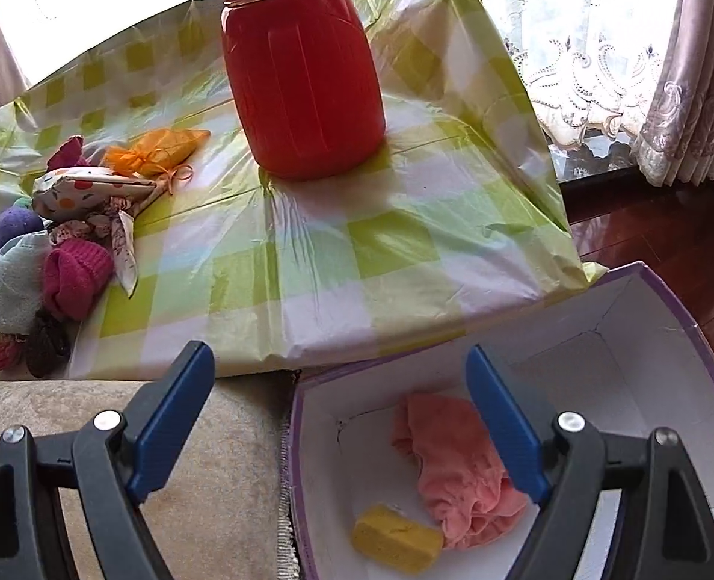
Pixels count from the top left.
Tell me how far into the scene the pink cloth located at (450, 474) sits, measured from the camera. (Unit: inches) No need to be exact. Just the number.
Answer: 10
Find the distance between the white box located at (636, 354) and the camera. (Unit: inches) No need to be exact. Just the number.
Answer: 11
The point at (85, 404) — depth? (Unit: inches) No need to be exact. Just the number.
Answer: 7
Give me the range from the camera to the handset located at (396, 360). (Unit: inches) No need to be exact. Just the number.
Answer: can't see any handset
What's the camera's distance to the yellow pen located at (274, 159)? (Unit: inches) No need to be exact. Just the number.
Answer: not found
